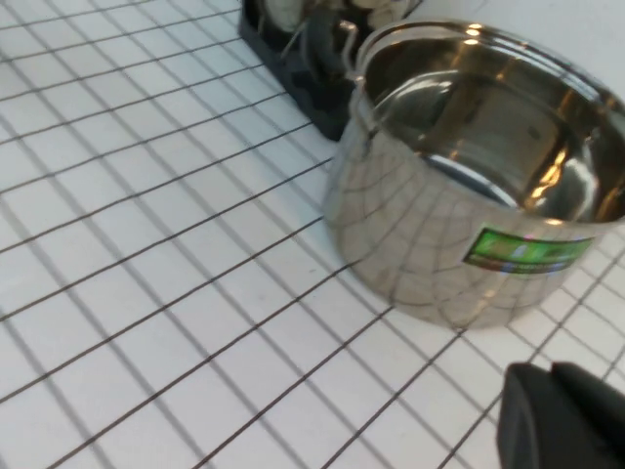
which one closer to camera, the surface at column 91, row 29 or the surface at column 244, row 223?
surface at column 244, row 223
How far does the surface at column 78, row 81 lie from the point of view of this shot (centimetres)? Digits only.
52.1
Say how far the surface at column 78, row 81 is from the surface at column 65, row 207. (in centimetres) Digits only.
15.2
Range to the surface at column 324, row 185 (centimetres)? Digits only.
51.4
